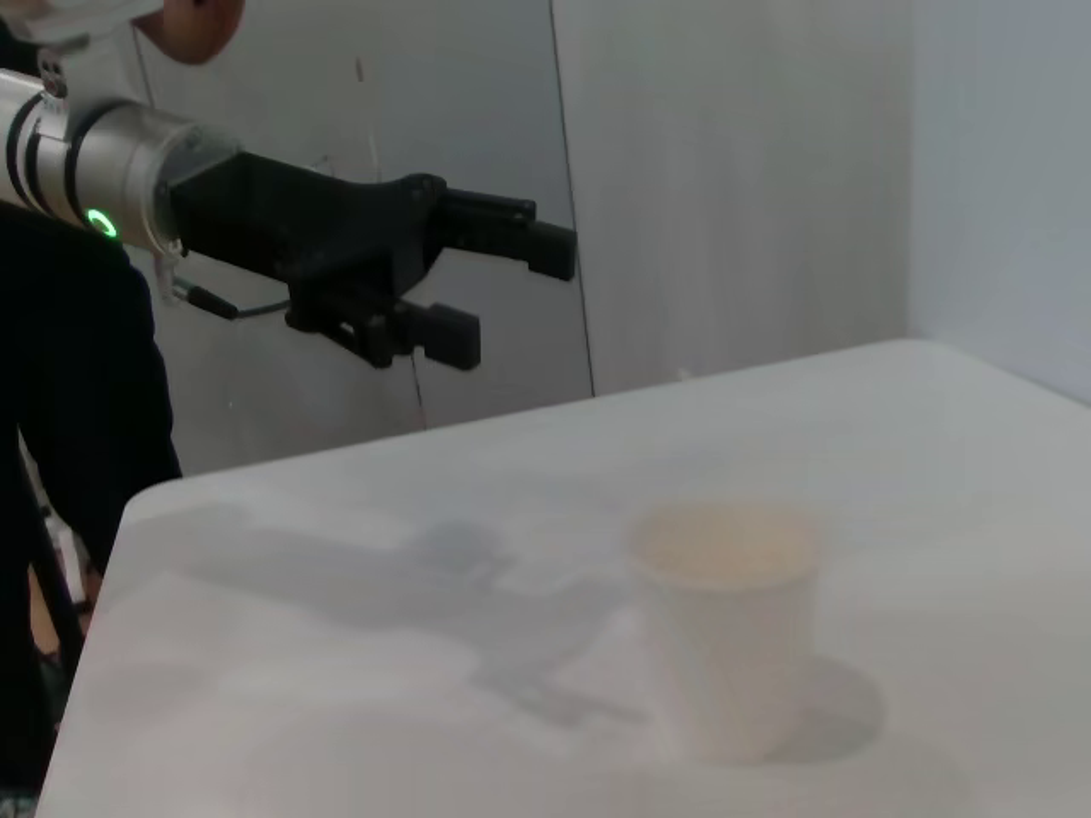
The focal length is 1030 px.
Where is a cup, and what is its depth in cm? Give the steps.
Location: (756, 648)
Edge pixels: (723, 505), (723, 762)
Span in pixels = 762 − 505 = 257 px
Real span ≈ 9.7 cm
Distance from the camera = focal length × real span ÷ span in pixels = 1030 × 9.7 ÷ 257 = 38.9 cm
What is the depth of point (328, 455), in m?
0.699
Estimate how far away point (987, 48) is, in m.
0.670
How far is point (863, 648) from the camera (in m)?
0.448
